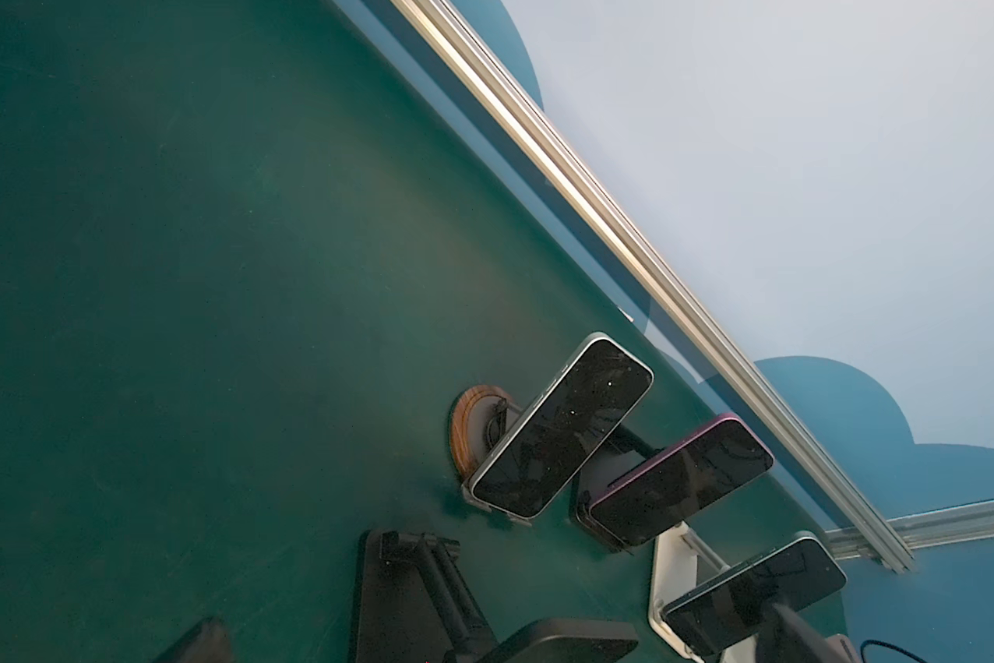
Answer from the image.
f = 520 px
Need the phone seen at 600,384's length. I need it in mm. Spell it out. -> One hundred forty-five millimetres.
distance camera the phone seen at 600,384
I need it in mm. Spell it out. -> Three hundred fifty-five millimetres.
